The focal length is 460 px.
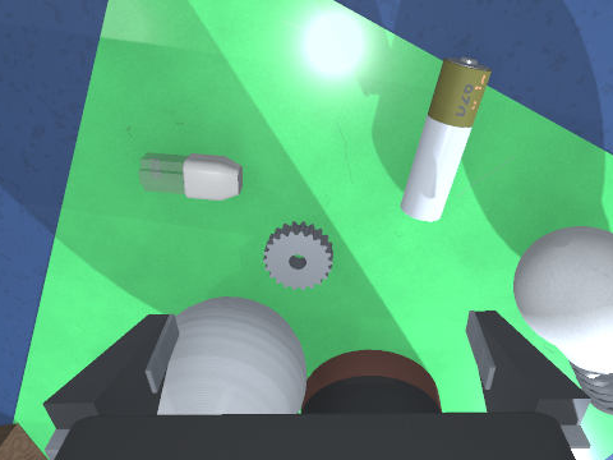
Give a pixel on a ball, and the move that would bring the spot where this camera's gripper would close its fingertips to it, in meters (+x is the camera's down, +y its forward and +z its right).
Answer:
(234, 362), offset (0.012, -0.002, -0.028)

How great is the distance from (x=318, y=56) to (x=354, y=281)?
0.086m

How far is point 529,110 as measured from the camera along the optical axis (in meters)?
0.146

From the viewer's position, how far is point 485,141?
152mm

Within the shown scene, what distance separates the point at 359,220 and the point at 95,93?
10.0 cm

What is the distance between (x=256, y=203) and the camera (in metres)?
0.172

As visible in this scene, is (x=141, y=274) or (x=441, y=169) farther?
(x=141, y=274)

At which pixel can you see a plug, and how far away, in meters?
(192, 175), 0.156 meters

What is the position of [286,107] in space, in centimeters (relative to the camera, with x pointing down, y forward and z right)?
(-4.0, 15.4, -0.6)

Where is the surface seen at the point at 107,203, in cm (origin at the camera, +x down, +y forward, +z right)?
(-1.0, 17.8, -7.4)

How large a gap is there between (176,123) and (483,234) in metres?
0.116

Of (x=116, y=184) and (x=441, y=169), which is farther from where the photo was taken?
(x=116, y=184)

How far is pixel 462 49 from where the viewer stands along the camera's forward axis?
5.50 inches

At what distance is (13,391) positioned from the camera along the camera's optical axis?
0.772ft

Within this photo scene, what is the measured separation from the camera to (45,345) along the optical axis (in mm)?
217

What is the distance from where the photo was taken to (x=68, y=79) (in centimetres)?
15.7

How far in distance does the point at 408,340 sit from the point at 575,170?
0.306ft

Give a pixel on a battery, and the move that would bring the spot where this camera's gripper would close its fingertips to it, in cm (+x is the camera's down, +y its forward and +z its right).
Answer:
[445,137], offset (-5.8, -1.2, 3.7)

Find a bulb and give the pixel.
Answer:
[593, 312]

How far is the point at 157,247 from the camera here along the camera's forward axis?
185 mm

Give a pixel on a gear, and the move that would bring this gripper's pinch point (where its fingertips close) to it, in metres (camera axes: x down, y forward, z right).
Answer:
[296, 266], offset (-0.016, 0.026, -0.009)
